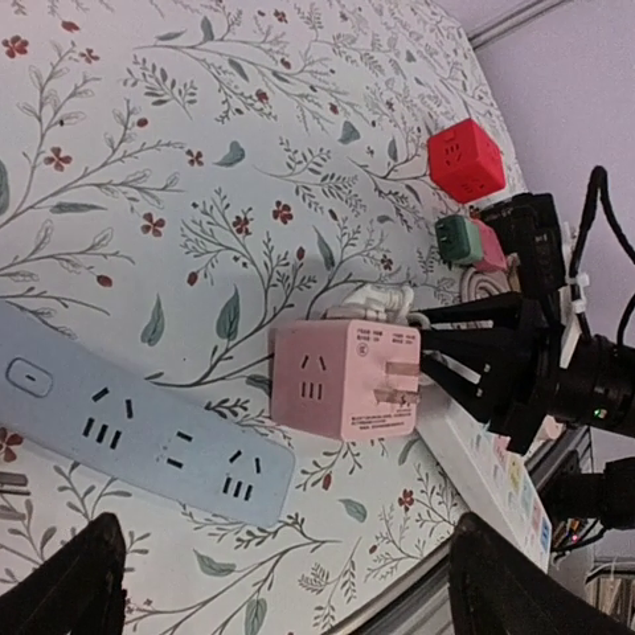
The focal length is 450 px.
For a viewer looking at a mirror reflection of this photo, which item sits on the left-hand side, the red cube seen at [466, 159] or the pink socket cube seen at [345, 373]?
the red cube

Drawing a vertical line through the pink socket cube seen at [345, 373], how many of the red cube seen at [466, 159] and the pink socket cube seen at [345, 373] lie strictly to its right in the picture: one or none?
one

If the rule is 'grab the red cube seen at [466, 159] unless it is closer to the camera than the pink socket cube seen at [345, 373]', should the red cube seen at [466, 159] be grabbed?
yes

